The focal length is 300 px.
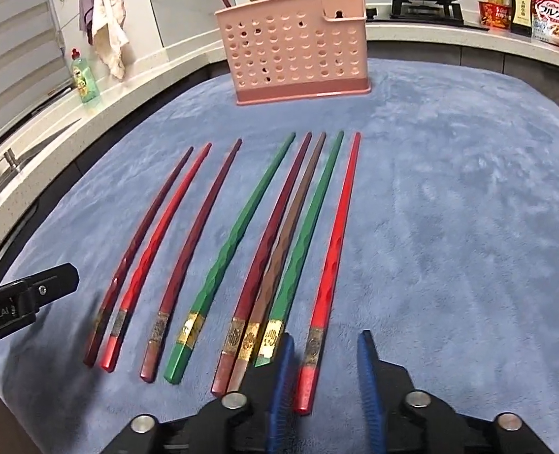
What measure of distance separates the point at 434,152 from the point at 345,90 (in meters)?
0.185

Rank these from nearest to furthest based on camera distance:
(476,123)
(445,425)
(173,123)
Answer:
(445,425), (476,123), (173,123)

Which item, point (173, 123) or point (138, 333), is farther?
point (173, 123)

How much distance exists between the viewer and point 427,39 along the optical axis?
578 millimetres

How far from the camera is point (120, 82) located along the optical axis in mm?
875

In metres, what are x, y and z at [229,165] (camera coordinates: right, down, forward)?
(-0.046, -0.056, 0.271)

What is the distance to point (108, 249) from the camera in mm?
228

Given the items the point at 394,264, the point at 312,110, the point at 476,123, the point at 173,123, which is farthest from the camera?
the point at 173,123

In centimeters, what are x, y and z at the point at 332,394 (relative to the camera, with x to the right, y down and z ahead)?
(2.1, 7.0, 11.3)

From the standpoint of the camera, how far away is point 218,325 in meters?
0.152

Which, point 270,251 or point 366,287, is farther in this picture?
point 270,251

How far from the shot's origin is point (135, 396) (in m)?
0.130

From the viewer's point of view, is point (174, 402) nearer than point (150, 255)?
Yes

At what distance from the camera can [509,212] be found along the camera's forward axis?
16.3 cm

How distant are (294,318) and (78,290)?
0.590 ft

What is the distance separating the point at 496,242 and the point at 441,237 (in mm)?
36

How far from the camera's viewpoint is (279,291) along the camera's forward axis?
6.28 inches

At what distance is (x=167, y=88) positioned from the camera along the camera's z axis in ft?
2.129

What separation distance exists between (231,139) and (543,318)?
315 mm

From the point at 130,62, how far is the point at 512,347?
112.7cm

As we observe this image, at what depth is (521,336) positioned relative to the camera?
0.105 m

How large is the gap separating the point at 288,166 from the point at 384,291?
14.1 centimetres

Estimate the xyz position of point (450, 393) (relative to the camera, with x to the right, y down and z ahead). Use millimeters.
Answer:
(70, 69, 98)
